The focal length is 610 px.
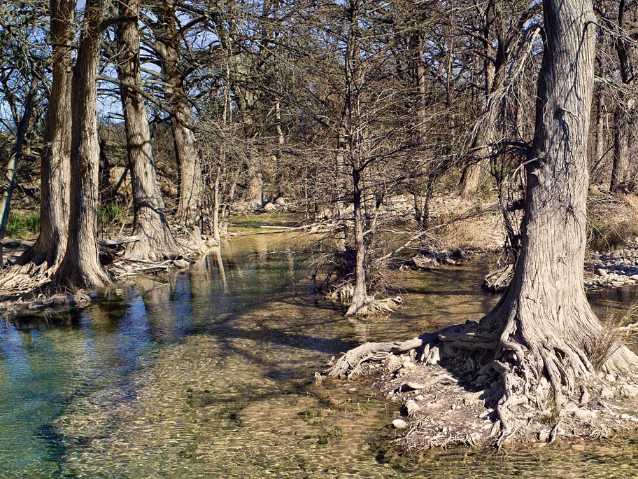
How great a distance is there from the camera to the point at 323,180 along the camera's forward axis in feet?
36.1

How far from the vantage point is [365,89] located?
1075 centimetres

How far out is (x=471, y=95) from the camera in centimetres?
1625

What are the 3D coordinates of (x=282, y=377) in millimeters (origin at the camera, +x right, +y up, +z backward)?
(-501, -1884, -8365)

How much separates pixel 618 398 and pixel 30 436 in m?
6.47

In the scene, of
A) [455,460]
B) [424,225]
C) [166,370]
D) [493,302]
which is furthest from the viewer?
[424,225]

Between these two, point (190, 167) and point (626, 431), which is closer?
point (626, 431)

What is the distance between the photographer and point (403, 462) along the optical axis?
577 centimetres

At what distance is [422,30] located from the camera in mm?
14488

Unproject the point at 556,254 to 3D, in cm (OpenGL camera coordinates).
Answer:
(274, -17, -710)

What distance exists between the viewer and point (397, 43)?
37.3ft

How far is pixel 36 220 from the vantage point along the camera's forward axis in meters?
21.0

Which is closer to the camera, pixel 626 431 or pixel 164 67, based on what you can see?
pixel 626 431

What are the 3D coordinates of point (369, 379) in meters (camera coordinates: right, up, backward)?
(0.66, -1.84, -8.08)

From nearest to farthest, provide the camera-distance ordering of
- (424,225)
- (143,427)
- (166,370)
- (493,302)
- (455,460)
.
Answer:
(455,460) < (143,427) < (166,370) < (493,302) < (424,225)

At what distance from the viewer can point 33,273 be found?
1501 cm

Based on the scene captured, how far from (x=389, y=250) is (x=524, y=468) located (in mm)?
8985

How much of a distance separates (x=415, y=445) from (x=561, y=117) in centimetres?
398

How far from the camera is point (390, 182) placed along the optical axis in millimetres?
11178

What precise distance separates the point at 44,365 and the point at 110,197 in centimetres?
1405

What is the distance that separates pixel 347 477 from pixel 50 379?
17.5 feet

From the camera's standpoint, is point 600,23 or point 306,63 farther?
point 306,63

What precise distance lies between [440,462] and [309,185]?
20.8 ft
